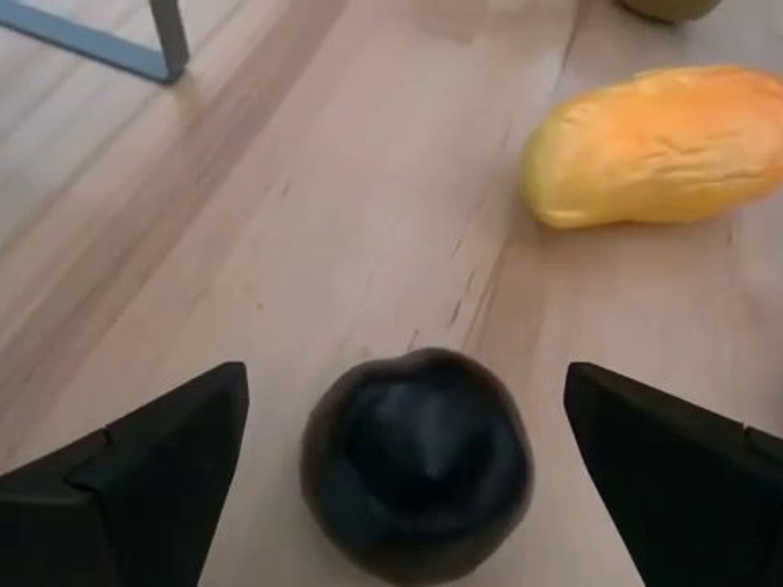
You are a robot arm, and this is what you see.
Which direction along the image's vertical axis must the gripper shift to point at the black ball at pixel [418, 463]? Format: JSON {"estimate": "down"}
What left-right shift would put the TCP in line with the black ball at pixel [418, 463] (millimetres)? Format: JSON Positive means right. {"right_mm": 2}
